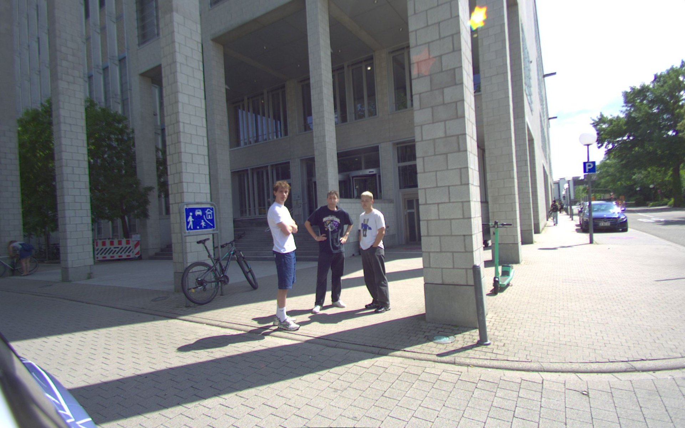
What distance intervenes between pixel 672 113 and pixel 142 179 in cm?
6402

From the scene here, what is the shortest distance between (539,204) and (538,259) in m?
10.4

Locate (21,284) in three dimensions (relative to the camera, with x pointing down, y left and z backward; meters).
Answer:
(2.10, 9.54, -10.78)

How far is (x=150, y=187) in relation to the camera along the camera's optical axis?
17.6 meters

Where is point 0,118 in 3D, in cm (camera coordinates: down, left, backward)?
(-338, 1236, -1308)

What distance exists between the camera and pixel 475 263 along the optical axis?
13.8 feet

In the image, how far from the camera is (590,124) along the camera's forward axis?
5060 centimetres

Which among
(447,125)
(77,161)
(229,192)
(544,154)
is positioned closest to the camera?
(447,125)

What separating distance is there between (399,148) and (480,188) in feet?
41.4

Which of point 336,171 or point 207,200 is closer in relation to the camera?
point 207,200

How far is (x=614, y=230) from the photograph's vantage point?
689 inches

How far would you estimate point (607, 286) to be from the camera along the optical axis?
5.94m

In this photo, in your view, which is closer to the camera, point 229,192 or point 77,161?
point 77,161

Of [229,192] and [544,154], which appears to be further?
[544,154]

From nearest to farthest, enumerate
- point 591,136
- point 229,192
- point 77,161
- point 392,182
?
point 77,161 → point 229,192 → point 392,182 → point 591,136

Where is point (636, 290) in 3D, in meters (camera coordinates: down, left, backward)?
(1.20, -4.79, -5.69)

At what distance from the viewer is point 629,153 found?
4834 centimetres

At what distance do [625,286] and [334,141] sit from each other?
28.6 ft

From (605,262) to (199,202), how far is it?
9363 mm

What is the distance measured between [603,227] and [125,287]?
19.7 metres

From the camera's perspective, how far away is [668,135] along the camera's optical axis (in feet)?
146

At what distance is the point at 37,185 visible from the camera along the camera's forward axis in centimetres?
1673

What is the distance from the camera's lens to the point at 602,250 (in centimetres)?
1058
